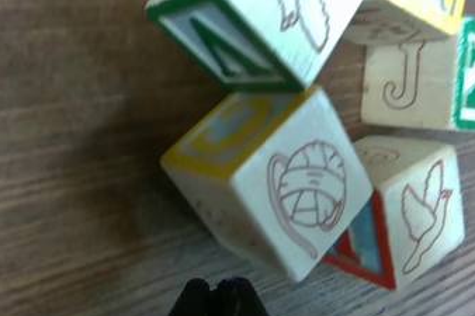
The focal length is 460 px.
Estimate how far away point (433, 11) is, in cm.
10.8
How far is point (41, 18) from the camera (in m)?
0.090
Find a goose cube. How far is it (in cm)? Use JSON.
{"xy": [406, 232], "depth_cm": 11.1}
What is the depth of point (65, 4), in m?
0.092
